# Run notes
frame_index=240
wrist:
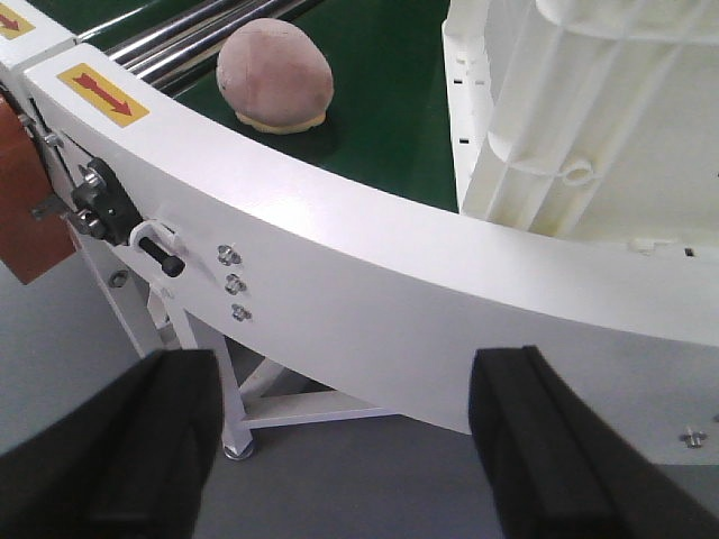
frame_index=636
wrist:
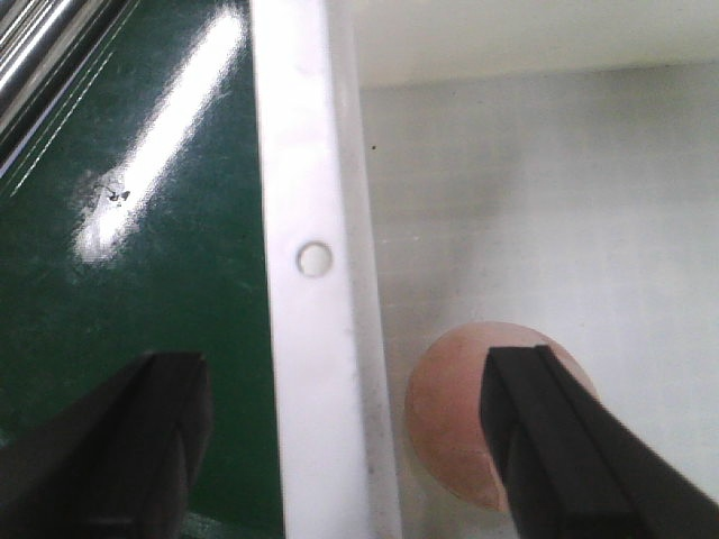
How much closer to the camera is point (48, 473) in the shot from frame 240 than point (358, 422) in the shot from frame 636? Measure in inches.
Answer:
1.4 inches
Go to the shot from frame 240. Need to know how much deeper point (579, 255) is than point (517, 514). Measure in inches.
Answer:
10.0 inches
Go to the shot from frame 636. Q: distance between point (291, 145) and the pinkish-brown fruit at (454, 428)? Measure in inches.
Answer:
6.6 inches
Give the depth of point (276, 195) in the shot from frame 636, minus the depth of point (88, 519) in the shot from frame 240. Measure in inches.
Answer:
1.7 inches
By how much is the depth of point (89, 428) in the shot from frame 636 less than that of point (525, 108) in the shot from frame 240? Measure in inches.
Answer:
8.3 inches
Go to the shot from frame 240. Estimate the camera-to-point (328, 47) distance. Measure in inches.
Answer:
21.2 inches
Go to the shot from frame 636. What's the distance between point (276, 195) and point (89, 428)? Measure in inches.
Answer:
2.1 inches
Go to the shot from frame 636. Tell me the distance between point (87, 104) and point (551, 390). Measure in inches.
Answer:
13.5 inches
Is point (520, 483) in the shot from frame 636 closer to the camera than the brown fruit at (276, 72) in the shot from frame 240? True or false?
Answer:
True
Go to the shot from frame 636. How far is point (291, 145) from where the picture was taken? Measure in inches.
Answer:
4.6 inches
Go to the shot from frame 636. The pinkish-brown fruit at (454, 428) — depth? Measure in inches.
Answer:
9.4 inches
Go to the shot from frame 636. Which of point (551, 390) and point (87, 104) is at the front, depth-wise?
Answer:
Point (551, 390)
